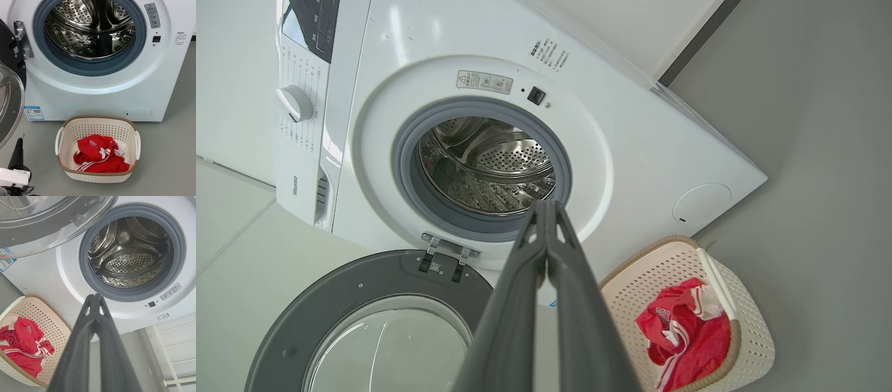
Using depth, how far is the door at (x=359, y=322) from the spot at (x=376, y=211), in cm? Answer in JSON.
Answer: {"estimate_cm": 21}
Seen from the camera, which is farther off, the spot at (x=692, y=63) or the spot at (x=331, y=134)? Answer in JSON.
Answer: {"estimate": "spot at (x=692, y=63)"}
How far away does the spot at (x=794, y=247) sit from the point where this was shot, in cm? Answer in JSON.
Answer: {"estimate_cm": 45}
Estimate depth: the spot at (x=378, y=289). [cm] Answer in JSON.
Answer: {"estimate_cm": 53}
